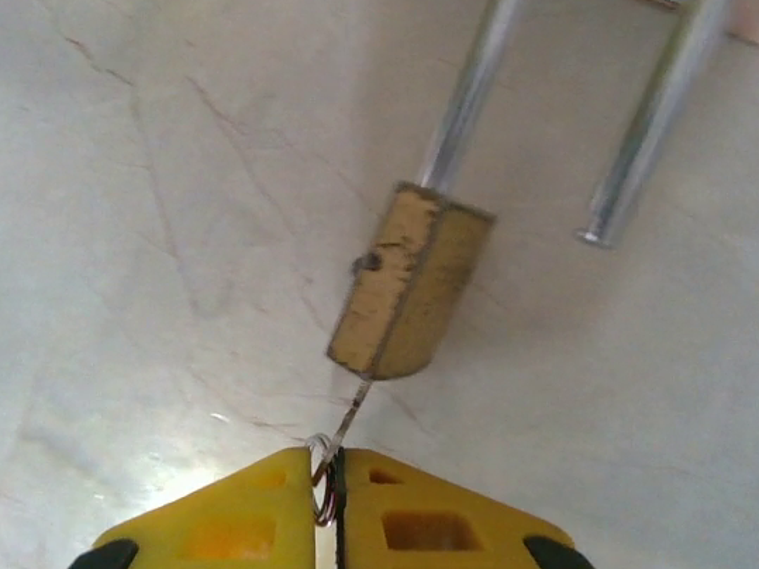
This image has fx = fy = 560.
The off-center distance of the thin grey key seen at (x=351, y=420) from the gripper centerline is 0.4cm right.
Along the tool axis, the thin grey key seen at (x=351, y=420) sits beyond the tool tip by 1.3cm.
The straight-line distance between the gripper tips and the small brass padlock seen at (x=411, y=288) is 3.9cm.
